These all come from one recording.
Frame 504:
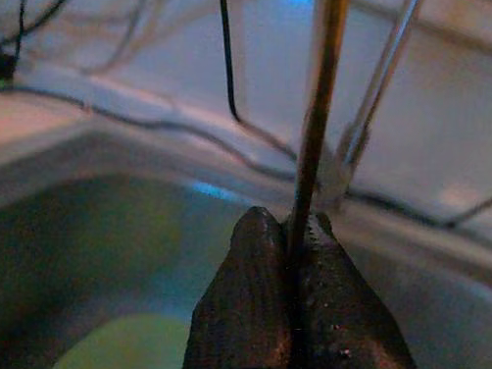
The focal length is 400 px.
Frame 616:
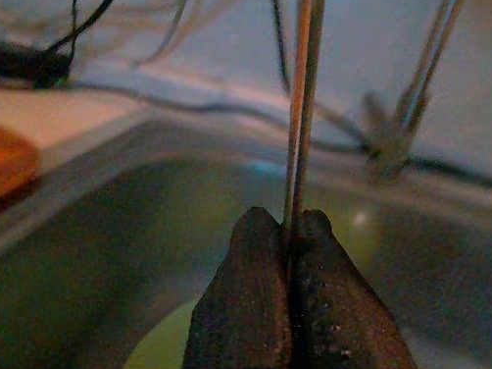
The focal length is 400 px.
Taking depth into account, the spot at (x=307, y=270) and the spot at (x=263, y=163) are 32 centimeters apart.
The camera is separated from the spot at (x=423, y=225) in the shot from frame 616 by 37 centimeters.
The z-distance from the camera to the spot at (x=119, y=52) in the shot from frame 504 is 44 centimeters.
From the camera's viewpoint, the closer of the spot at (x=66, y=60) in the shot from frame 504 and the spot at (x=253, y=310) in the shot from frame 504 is the spot at (x=253, y=310) in the shot from frame 504.
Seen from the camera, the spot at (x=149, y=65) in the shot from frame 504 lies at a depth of 45 centimeters.
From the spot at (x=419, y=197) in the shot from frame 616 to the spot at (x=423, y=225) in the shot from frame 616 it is 3 centimeters.
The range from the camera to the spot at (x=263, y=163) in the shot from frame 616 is 39 centimeters.
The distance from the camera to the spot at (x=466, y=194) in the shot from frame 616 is 40 centimeters.
